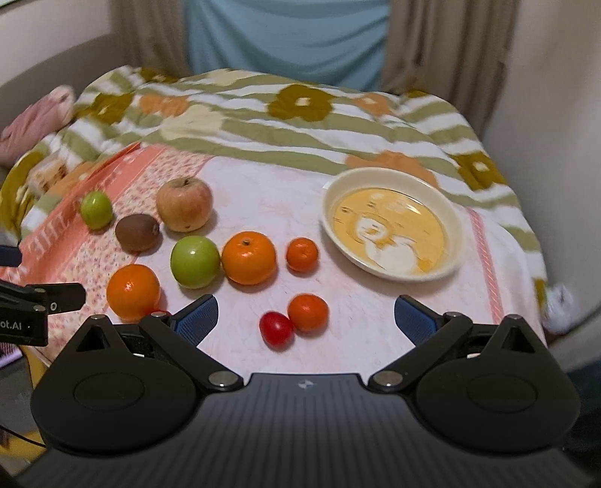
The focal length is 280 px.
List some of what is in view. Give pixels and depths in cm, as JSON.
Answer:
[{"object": "yellowish-red apple", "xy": [184, 204], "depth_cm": 29.9}, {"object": "small orange fruit", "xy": [307, 313], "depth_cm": 24.9}, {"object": "green apple", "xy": [195, 261], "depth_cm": 25.9}, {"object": "smaller green fruit", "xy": [96, 209], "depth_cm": 30.4}, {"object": "cream dish", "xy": [456, 229], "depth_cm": 34.4}, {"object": "pink flowered cloth", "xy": [112, 240], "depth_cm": 31.7}]

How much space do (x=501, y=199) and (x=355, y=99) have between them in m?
0.731

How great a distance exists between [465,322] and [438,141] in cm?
108.3

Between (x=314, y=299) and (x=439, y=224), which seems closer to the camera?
(x=314, y=299)

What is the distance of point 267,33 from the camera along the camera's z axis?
1244 millimetres

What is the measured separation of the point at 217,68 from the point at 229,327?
1647mm

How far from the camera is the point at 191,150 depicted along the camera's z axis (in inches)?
32.13

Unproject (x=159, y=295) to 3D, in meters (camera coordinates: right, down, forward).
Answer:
(-0.146, 0.062, 0.249)

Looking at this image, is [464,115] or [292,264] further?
[464,115]

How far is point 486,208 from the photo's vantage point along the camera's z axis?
2.197ft

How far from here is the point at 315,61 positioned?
1337 millimetres

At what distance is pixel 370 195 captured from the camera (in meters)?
0.405

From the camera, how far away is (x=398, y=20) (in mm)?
941

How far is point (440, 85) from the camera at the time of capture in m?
1.087

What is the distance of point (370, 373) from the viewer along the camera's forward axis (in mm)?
238

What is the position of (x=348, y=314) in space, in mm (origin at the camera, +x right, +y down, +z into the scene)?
(46, 84, 281)

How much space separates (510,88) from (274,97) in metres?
1.123

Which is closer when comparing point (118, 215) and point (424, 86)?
point (118, 215)
